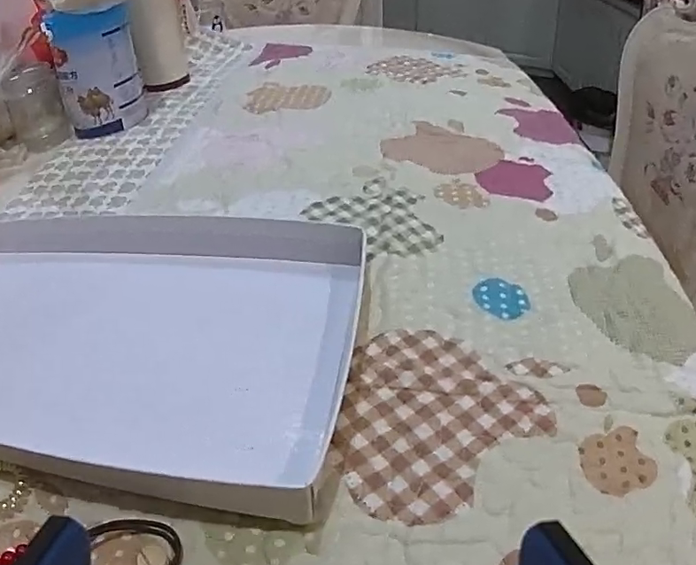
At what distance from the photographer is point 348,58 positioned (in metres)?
0.799

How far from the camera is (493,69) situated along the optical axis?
30.69 inches

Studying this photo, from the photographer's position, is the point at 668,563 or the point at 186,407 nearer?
the point at 668,563

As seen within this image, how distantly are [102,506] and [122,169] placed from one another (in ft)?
1.267

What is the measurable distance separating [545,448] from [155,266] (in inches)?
11.72

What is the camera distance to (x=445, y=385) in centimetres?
30.6

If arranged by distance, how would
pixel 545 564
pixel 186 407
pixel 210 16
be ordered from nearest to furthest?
pixel 545 564
pixel 186 407
pixel 210 16

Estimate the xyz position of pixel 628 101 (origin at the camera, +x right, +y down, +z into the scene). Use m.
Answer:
(0.532, -0.361, 0.896)

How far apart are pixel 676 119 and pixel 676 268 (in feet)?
0.825

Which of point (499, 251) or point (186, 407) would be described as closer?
point (186, 407)

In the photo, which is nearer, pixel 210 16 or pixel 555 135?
pixel 555 135

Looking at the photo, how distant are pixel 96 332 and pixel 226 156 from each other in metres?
0.262

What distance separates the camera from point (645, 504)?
243mm

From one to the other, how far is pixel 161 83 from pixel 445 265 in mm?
533

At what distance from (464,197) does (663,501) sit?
0.992 feet

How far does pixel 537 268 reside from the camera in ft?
1.296

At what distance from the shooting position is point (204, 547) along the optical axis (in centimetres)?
22.8

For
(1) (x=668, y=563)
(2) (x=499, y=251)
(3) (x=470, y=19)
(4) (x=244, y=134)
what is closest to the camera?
(1) (x=668, y=563)

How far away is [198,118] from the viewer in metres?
0.621

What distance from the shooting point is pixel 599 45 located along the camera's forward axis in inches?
95.49

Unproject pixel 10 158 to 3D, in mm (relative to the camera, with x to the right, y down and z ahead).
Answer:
(-425, -178, 590)

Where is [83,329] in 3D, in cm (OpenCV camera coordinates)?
(-18.0, 2.8, 33.8)

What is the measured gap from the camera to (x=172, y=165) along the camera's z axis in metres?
0.528
